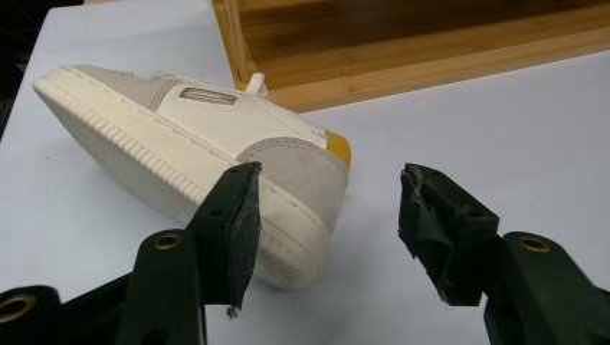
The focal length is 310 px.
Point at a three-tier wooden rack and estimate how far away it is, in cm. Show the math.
Location: (432, 49)
Edges: (228, 56), (579, 56)
Size in pixels = 579 - 228 = 351 px
True size ≈ 30.6 cm
Distance from the camera = focal length · true size / size in pixels = 310 · 30.6 / 351 = 27.0 cm
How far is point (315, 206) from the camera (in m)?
0.121
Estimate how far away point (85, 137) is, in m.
0.157
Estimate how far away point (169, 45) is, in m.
0.275
